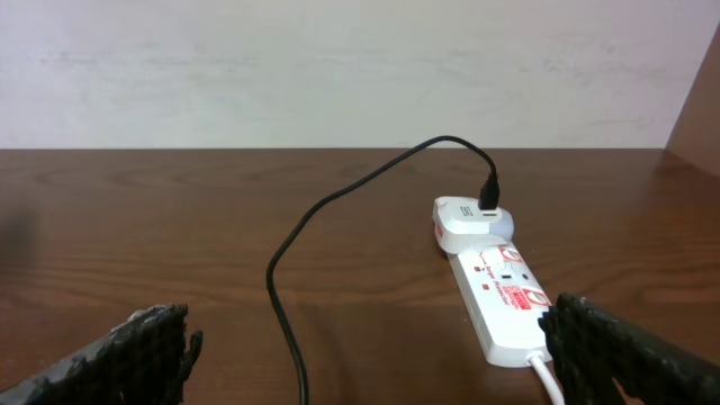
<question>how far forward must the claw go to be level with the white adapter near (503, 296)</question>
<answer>16.8 centimeters</answer>
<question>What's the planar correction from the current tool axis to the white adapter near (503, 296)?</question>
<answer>11.9 centimeters right; 12.4 centimeters down</answer>
